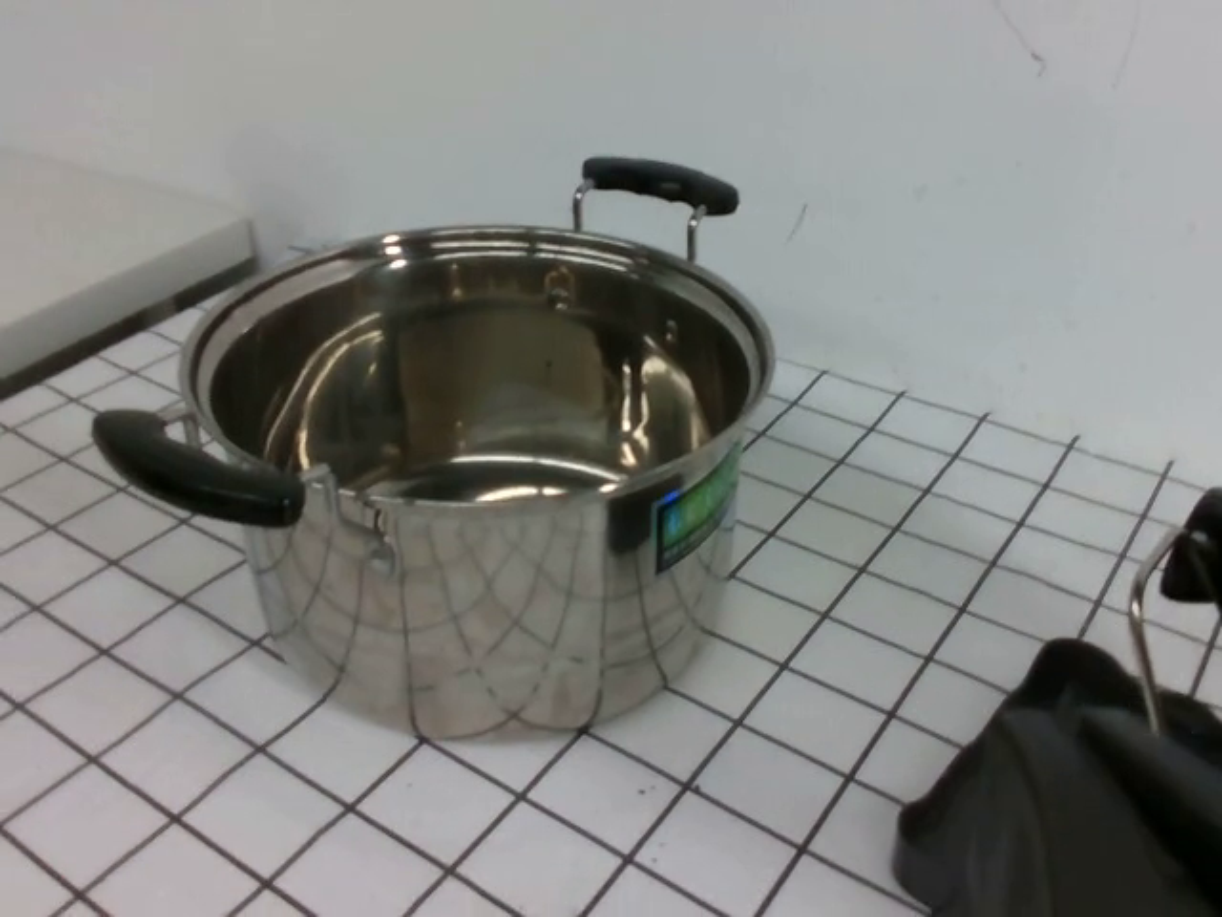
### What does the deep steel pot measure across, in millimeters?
200 millimeters

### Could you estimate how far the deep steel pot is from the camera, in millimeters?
567 millimeters

